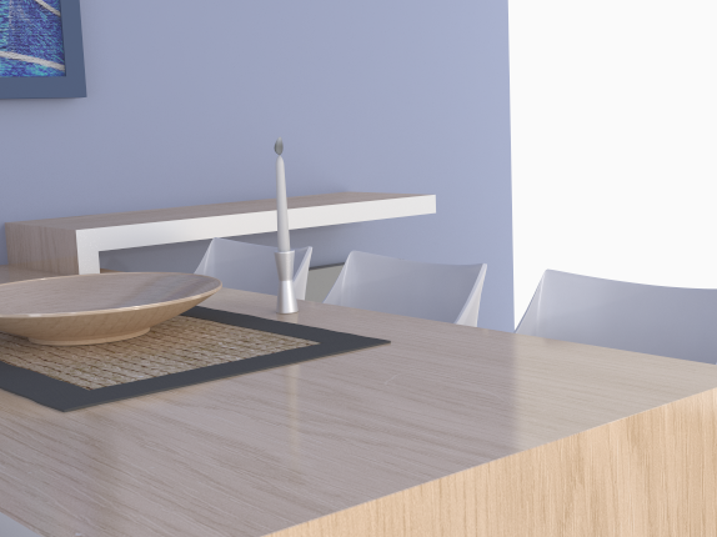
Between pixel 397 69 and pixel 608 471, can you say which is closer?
pixel 608 471

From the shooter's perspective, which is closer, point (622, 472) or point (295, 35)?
point (622, 472)

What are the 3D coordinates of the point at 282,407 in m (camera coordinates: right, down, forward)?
(-0.10, 0.18, 1.46)

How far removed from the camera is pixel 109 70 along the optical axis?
11.2ft

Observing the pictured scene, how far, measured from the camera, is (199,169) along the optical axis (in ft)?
12.0

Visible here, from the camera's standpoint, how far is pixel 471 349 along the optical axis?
1.79 meters

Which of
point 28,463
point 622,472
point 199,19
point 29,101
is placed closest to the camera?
point 28,463

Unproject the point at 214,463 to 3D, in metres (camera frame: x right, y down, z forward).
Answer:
(-0.16, 0.22, 1.23)

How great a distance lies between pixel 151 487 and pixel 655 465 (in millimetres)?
639

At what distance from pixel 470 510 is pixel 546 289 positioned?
1.01 m

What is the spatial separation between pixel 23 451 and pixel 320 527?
447 millimetres

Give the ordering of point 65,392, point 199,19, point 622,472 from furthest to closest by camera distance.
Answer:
point 199,19 → point 65,392 → point 622,472

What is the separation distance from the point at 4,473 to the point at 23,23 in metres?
2.22

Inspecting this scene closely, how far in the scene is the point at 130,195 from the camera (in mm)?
3496

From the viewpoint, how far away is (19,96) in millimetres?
3169

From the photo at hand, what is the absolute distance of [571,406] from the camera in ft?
4.62

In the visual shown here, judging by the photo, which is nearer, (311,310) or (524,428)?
(524,428)

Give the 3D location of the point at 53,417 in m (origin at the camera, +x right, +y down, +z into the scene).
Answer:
(-0.40, 0.20, 1.46)

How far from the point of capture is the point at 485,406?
1.42m

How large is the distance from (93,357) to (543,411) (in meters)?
0.81

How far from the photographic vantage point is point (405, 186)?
4243 mm

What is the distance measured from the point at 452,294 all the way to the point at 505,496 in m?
1.20

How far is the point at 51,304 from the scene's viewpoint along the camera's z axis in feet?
7.11
